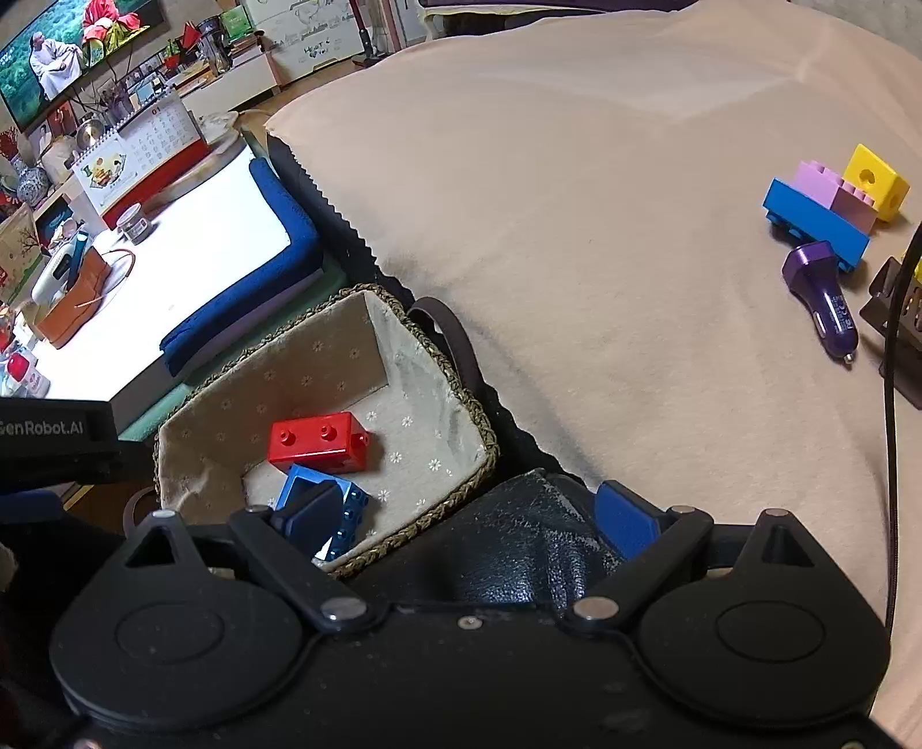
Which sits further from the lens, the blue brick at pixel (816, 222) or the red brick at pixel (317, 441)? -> the red brick
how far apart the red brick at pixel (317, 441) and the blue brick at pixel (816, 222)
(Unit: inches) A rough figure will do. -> 14 inches
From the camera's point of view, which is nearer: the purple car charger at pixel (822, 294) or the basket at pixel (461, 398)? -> the purple car charger
